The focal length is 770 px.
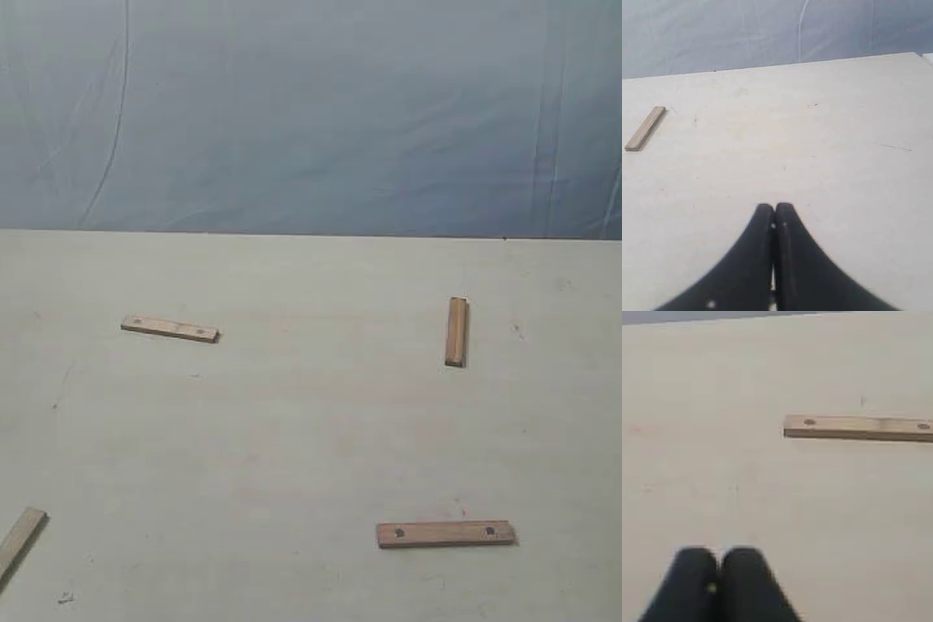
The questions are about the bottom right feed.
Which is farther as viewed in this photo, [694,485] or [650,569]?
[694,485]

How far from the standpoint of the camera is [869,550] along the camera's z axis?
433mm

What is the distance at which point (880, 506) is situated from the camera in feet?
1.525

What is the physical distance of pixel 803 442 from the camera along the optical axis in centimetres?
52.3

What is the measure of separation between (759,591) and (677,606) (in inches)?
0.47

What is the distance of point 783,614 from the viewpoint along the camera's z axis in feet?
0.315

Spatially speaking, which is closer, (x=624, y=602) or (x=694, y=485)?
(x=624, y=602)

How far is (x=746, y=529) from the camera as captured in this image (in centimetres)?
44.5

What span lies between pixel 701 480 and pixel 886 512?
0.115 m

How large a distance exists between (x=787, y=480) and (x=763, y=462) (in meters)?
0.025

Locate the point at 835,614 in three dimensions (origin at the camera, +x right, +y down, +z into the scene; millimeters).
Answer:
(28, 72, 392)

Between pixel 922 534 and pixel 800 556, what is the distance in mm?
71

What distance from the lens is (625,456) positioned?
1.665 feet

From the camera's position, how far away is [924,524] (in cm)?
45.3

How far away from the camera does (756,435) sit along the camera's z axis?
1.740 ft

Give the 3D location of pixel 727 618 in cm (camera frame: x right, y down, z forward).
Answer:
(-0.6, 1.8, 9.7)

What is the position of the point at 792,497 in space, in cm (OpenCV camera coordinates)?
(0.9, 1.8, 47.1)

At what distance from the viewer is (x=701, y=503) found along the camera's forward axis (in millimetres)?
466

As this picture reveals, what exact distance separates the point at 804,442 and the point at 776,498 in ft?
0.221

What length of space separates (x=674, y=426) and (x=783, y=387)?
0.317 feet
